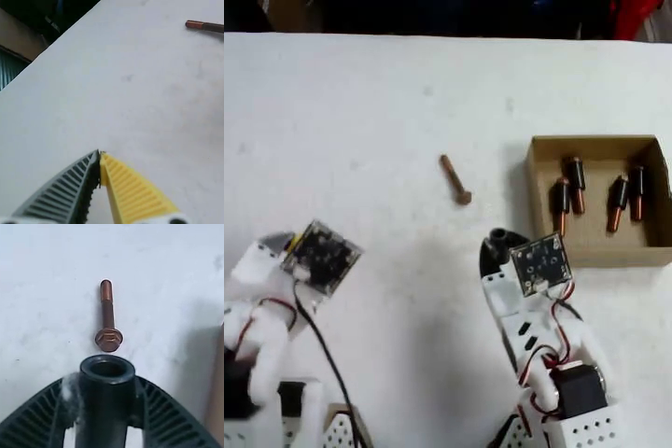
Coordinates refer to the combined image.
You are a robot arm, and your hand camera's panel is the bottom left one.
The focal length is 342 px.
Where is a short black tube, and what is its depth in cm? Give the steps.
Pixel: (104, 408)
Endpoints: (80, 409), (130, 412)
Apparent size = sqrt((130 - 80)^2 + (412 - 409)^2) = 50 px
True size ≈ 1.8 cm
Distance from the camera = focal length * true size / apparent size = 342 * 1.8 / 50 = 12.3 cm
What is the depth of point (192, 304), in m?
0.316
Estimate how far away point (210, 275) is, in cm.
34.8
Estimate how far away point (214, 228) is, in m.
0.411
